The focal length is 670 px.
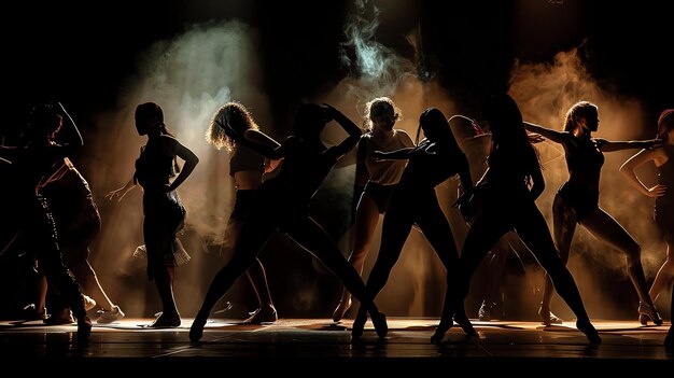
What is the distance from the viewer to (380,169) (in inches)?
270

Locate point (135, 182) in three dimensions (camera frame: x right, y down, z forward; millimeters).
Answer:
(-1969, -63, 6555)

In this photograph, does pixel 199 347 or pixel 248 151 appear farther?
pixel 248 151

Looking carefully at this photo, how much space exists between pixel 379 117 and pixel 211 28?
4.26 metres

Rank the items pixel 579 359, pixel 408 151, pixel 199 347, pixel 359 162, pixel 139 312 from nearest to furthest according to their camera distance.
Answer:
1. pixel 579 359
2. pixel 199 347
3. pixel 408 151
4. pixel 359 162
5. pixel 139 312

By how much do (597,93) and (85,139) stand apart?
24.2 ft

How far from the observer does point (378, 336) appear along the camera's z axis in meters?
5.14

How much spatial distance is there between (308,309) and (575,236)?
3858mm

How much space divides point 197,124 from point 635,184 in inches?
236

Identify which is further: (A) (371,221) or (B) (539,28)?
(B) (539,28)

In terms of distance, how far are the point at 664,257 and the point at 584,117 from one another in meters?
3.65

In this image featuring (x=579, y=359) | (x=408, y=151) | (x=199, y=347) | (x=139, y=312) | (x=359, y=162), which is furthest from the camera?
(x=139, y=312)

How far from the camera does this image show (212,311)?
927cm

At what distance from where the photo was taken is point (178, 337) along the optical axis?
16.6 feet

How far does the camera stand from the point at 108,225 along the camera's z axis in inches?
383

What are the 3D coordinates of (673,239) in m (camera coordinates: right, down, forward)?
(3.73, 0.56, 7.44)

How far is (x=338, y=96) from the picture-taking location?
31.9 feet

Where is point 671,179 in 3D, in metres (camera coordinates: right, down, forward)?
(3.72, -0.11, 7.48)

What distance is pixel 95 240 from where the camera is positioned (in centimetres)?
969

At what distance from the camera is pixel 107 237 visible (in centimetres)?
969

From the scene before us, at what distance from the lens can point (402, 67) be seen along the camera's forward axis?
9727 mm

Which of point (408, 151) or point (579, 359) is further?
point (408, 151)

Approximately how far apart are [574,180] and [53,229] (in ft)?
16.0
